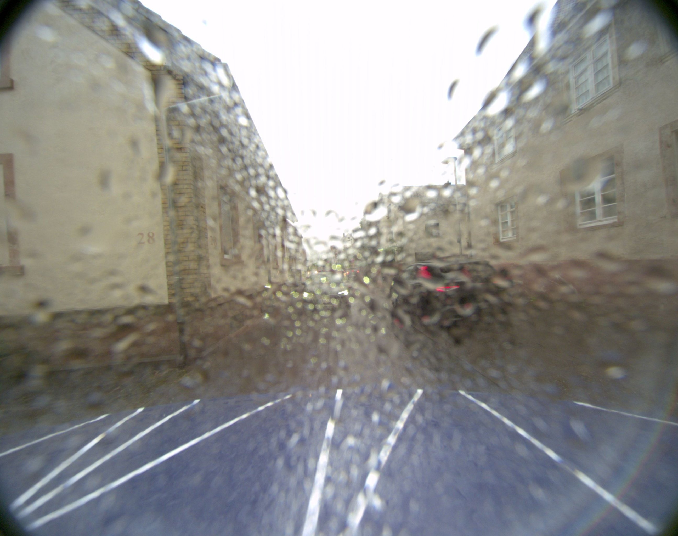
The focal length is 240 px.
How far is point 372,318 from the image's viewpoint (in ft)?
25.7

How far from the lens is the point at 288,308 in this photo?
10.6 metres

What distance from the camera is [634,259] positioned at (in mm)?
4978

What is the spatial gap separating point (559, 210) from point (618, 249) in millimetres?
1729

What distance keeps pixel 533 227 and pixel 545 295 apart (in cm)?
211

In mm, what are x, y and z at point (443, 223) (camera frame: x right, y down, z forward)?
(9388, -4323, 21649)

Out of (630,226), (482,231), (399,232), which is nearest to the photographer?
(630,226)

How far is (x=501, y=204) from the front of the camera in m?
8.76

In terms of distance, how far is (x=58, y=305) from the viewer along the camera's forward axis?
4.04 meters

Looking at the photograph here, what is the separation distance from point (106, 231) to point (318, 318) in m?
5.75

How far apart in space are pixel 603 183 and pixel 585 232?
3.97ft

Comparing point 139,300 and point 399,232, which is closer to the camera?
point 139,300

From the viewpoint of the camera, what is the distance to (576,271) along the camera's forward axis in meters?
6.13

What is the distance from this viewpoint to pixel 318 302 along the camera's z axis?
27.1ft

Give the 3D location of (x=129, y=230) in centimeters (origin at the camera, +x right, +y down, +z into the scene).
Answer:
(-364, -69, 411)

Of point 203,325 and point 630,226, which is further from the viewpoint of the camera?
point 630,226

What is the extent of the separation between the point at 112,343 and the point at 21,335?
1.44m

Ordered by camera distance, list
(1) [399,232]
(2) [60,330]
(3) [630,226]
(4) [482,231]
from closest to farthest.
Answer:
1. (2) [60,330]
2. (3) [630,226]
3. (4) [482,231]
4. (1) [399,232]

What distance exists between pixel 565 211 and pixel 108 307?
10.5 metres

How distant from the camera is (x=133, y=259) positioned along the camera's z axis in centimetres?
413

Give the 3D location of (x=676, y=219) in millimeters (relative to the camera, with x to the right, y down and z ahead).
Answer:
(6163, -927, 4370)

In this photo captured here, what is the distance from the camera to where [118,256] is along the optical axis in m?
4.09
